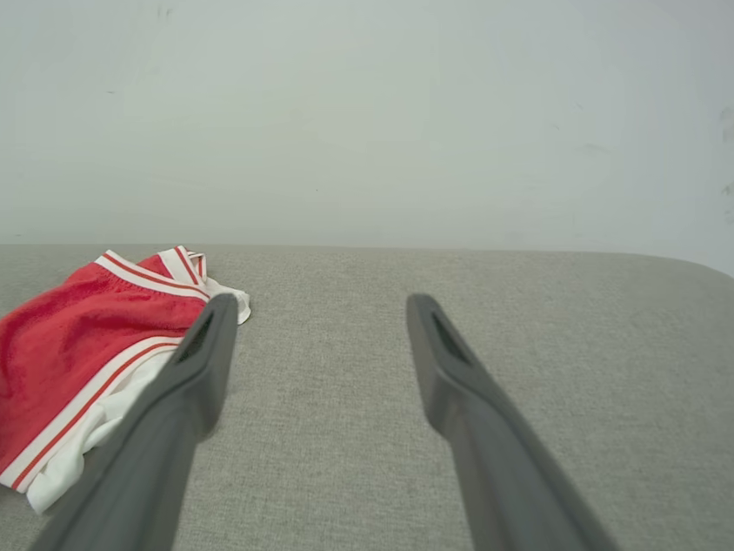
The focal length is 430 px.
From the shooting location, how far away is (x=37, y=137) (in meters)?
0.582

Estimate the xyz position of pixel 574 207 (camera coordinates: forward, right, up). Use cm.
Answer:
(62.2, 28.4, 9.4)

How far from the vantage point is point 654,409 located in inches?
11.50

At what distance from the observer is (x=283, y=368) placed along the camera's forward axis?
30.5cm

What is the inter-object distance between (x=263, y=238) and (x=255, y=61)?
0.823 feet

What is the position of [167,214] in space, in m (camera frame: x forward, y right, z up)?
(0.640, -0.316, 0.097)

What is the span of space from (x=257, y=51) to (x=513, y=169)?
367 mm

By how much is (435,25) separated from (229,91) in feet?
0.883

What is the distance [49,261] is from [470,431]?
54.4 cm

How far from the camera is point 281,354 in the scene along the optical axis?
0.316 meters

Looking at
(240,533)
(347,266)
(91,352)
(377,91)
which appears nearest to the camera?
(240,533)

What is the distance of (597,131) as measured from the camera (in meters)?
0.570

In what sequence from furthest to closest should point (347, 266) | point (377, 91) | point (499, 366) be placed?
point (377, 91) → point (347, 266) → point (499, 366)

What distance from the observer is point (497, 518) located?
0.063 m

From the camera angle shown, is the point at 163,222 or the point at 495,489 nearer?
the point at 495,489

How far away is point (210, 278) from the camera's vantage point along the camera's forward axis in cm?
41.3

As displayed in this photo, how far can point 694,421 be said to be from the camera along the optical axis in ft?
0.936

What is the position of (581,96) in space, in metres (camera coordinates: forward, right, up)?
(0.549, 0.260, 0.220)

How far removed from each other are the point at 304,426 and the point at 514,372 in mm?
153

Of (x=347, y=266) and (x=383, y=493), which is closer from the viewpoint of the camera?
(x=383, y=493)

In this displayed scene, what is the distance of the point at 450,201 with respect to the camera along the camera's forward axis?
62.1cm

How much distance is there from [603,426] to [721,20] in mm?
516

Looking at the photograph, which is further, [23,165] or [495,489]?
[23,165]
